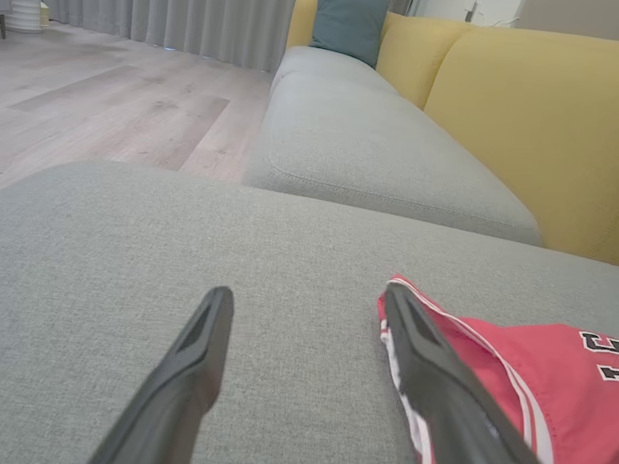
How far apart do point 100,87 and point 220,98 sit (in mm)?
652

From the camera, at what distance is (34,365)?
0.202 m

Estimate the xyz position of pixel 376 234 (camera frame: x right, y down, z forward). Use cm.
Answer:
(7.3, 0.3, 42.2)

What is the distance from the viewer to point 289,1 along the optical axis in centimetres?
336.8

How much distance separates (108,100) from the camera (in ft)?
6.040

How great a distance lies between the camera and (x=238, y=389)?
0.216 metres

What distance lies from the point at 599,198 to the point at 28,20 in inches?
138.41

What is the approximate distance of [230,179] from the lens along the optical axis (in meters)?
1.382

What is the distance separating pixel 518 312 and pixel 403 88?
69.94 inches

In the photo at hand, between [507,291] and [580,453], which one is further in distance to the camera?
[507,291]

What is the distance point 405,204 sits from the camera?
2.202ft

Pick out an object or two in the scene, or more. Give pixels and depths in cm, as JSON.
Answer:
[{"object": "garment", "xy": [592, 420], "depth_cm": 21.0}]

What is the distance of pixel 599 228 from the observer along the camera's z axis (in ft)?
2.228

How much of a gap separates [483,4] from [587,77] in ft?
5.091

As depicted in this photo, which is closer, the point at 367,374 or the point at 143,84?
the point at 367,374

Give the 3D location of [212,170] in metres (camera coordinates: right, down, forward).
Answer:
(-0.353, -0.222, 1.423)

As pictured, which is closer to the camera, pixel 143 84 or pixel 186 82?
pixel 143 84

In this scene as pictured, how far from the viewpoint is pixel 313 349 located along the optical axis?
0.252 metres
